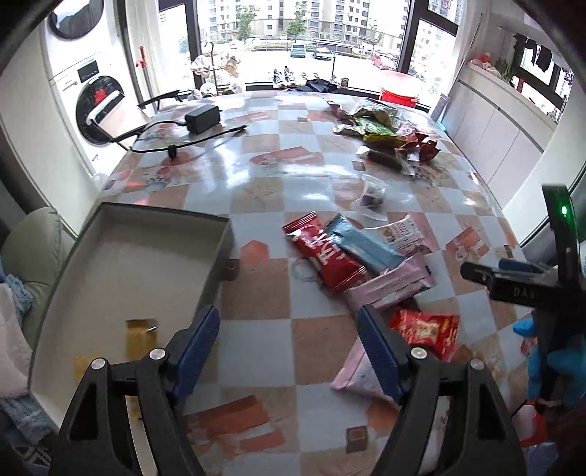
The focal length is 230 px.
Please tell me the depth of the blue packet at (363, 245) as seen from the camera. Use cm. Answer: 22.2 cm
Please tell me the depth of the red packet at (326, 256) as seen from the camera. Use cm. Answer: 20.8 cm
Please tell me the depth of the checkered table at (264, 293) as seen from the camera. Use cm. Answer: 21.0 cm
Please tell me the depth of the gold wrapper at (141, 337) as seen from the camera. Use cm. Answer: 15.9 cm
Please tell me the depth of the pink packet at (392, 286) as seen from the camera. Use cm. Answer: 19.1 cm
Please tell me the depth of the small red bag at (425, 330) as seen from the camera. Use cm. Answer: 16.2 cm
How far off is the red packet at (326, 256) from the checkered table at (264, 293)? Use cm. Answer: 6.8 cm
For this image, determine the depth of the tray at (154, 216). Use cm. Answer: 22.8 cm
